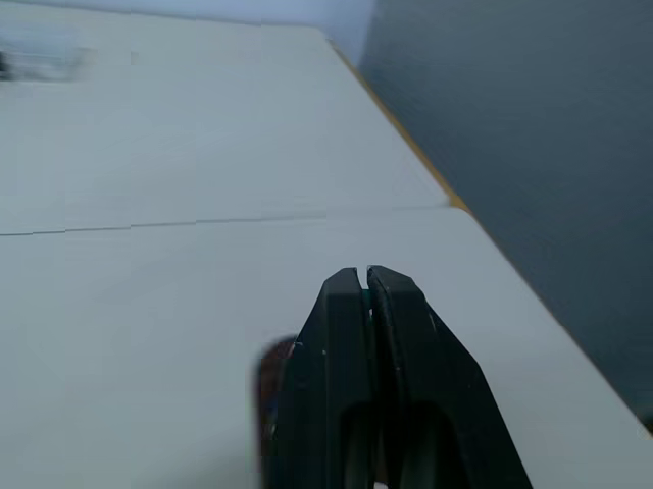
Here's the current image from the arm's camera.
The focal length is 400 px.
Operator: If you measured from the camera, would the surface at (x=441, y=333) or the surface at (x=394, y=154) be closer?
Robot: surface at (x=441, y=333)
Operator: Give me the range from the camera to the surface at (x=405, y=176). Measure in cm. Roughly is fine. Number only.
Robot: 38
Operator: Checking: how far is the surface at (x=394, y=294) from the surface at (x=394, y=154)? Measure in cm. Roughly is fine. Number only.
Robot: 35
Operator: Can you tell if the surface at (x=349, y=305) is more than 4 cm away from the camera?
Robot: yes
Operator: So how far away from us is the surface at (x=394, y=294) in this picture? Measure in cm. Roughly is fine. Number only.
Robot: 7
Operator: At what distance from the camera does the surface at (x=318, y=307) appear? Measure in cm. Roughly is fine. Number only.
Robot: 8
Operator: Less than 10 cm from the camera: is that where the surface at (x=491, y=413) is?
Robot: yes
